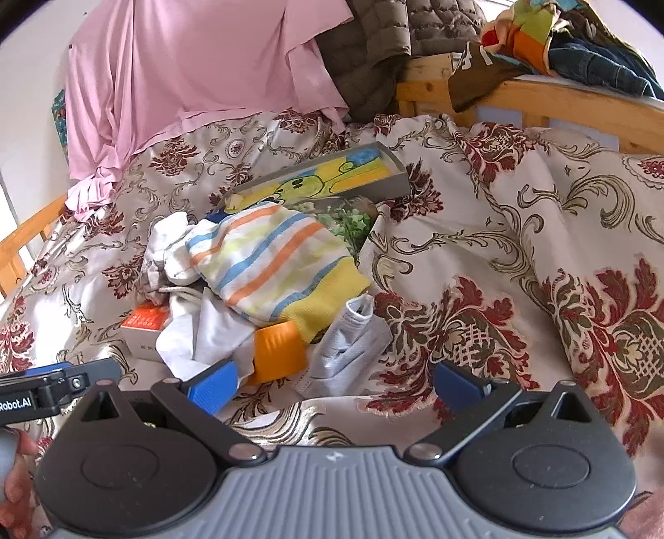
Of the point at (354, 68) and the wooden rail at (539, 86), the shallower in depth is the wooden rail at (539, 86).
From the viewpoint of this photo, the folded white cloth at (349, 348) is 222 mm away.
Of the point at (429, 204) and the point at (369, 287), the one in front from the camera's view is the point at (369, 287).
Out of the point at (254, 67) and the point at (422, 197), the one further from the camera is the point at (254, 67).
